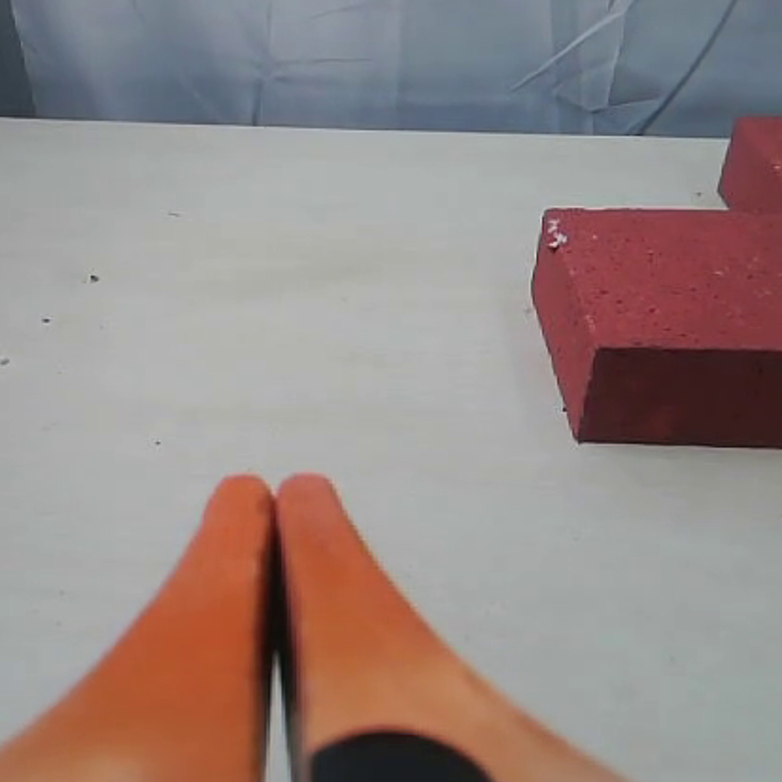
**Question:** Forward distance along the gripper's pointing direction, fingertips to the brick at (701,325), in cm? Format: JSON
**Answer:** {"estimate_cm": 24.4}

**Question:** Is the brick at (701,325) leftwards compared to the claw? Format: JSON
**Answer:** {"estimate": false}

